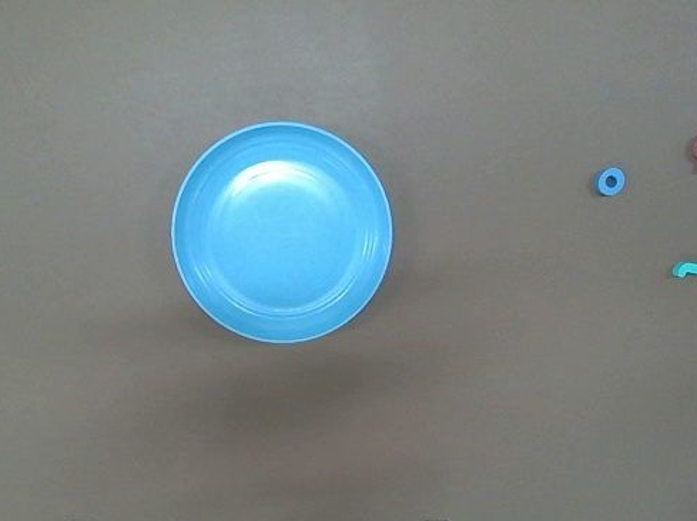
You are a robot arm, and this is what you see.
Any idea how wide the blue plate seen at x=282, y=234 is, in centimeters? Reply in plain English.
The estimated width of the blue plate seen at x=282, y=234 is 19.8cm.
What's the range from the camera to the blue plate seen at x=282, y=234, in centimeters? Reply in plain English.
The z-distance from the camera to the blue plate seen at x=282, y=234 is 51.0cm.
